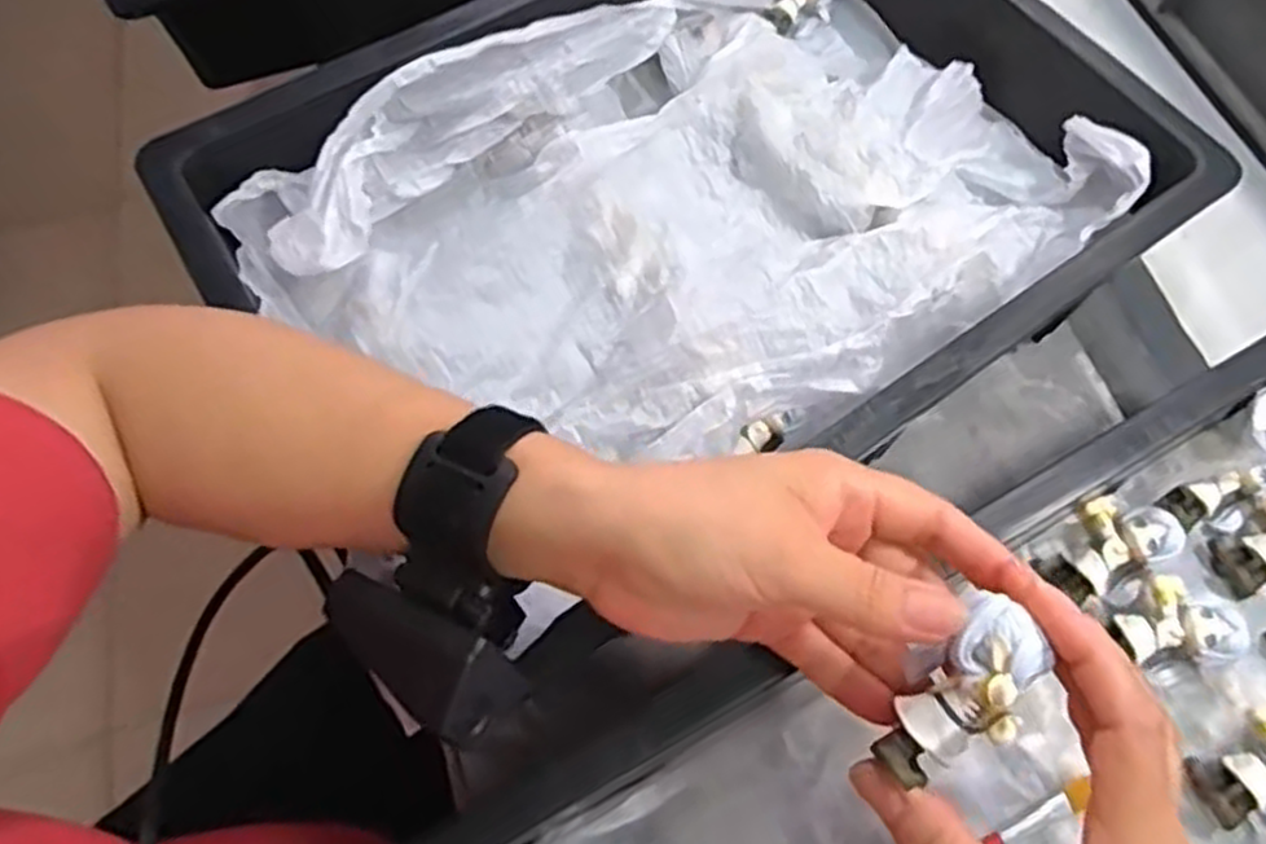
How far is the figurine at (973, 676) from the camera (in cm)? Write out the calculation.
Edge pixels: (1022, 608), (908, 788)
True size ~ 6.2 cm
Size in the image = sqrt((1022 - 908)**2 + (788 - 608)**2) = 213 px
Focal length ~ 910 px
Distance = focal length * true size / size in the image = 910 * 6.2 / 213 = 26.5 cm
